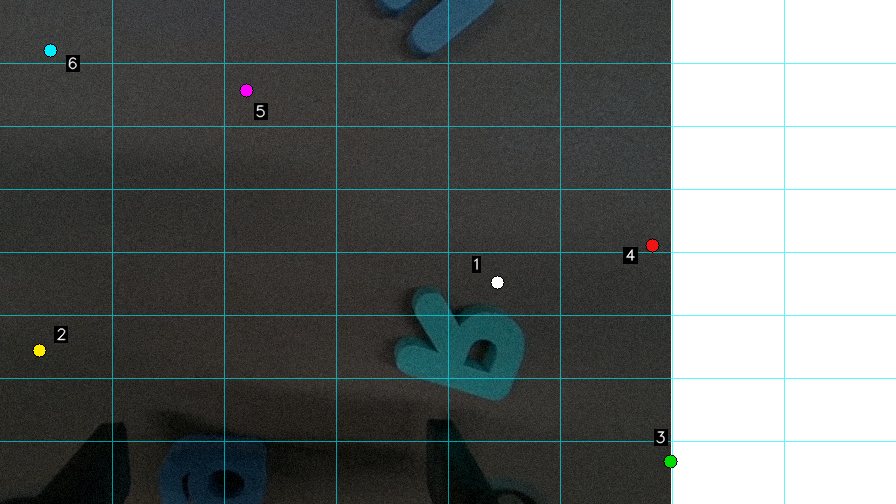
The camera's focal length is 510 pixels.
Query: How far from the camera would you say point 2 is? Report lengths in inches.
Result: 6.1 inches
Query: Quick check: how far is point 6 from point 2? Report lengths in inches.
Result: 3.6 inches
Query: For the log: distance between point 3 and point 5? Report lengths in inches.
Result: 6.7 inches
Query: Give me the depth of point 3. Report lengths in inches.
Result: 6.3 inches
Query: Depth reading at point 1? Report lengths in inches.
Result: 5.9 inches
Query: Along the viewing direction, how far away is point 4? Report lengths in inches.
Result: 5.8 inches
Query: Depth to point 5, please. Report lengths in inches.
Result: 5.6 inches
